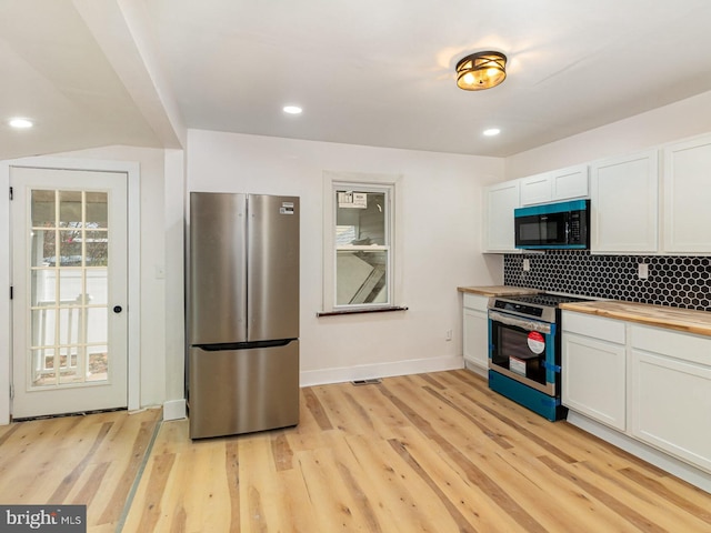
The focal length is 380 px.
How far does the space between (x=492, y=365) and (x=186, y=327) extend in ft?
9.18

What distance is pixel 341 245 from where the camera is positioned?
394 centimetres

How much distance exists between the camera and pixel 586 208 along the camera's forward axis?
3.10 meters

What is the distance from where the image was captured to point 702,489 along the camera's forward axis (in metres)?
2.15

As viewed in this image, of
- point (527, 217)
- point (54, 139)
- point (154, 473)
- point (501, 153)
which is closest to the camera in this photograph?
point (154, 473)

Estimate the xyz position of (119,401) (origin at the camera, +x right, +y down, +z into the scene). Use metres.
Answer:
(-2.00, 1.14, 3.22)

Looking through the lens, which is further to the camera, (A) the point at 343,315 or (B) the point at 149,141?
(A) the point at 343,315

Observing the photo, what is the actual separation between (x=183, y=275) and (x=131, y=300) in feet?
1.81

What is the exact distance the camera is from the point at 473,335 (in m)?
4.06

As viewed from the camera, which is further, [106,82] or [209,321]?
[209,321]

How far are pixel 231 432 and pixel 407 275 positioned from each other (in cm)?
229

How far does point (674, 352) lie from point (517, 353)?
1228mm

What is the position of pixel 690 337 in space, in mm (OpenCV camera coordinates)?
(1893, 399, 2150)

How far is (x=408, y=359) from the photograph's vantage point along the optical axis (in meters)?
4.16

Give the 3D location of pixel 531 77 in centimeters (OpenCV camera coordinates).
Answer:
(111, -120, 240)

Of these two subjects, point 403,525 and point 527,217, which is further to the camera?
point 527,217

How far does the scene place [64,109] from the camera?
2.34 meters

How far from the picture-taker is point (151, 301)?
10.6ft

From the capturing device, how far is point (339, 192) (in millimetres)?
3928

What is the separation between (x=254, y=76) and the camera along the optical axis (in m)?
2.38

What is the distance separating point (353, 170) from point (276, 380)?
2195 millimetres

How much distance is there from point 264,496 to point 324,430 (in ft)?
2.73

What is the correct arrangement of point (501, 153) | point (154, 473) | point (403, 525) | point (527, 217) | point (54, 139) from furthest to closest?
point (501, 153) → point (527, 217) → point (54, 139) → point (154, 473) → point (403, 525)
